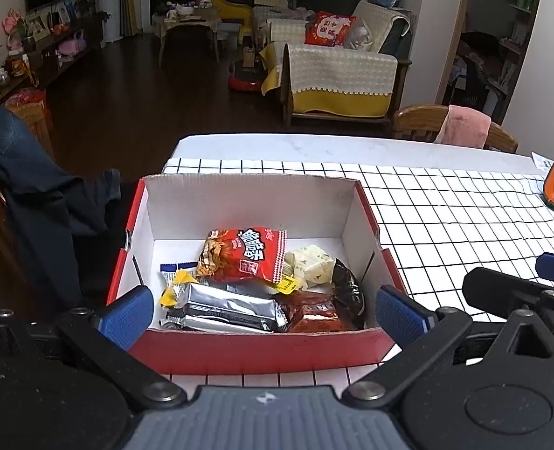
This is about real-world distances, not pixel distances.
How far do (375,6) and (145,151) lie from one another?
188.6 cm

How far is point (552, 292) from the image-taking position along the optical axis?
0.102 m

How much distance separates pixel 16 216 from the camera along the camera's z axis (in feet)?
2.121

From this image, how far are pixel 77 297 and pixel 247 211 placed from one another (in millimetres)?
560

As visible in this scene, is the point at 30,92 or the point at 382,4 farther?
the point at 382,4

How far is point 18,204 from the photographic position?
2.156 feet

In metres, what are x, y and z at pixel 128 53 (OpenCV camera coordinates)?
(-1.705, -1.955, 3.395)

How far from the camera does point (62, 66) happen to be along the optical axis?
2.653 meters

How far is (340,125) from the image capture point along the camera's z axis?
7.350 feet

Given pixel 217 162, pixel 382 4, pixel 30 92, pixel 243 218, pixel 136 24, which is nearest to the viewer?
pixel 243 218

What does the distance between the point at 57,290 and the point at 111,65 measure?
322.5cm

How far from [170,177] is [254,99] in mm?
2326

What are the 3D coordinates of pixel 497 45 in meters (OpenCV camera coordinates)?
(2.357, -1.845, 2.769)

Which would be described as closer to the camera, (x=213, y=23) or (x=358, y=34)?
(x=358, y=34)

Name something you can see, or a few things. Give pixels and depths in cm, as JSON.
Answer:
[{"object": "box", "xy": [255, 349], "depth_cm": 29.9}]

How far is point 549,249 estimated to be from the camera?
0.546m

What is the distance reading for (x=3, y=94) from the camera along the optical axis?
1760mm

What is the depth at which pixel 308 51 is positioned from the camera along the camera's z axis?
1882 millimetres
